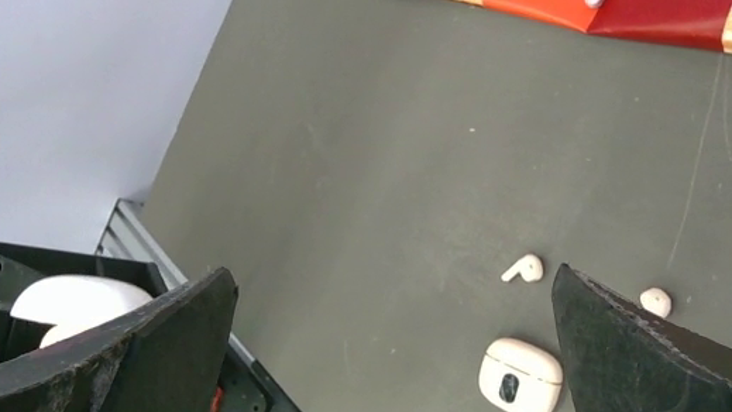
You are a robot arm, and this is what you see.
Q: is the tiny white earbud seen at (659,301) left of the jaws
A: No.
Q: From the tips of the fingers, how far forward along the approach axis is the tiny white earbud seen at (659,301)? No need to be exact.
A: ~84 millimetres.
